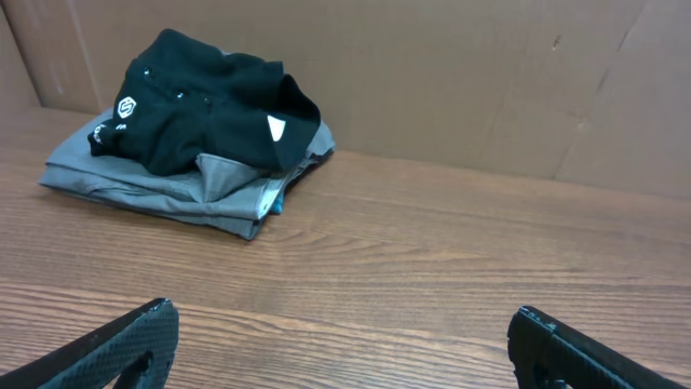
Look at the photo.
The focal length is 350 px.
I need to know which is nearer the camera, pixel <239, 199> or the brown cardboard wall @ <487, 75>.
pixel <239, 199>
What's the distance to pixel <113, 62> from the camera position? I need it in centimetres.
56.0 cm
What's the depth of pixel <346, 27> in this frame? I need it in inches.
20.3 in
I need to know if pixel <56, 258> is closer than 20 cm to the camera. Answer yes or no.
no
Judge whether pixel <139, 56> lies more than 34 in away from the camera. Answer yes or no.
no
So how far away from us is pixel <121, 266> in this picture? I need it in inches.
12.7 in
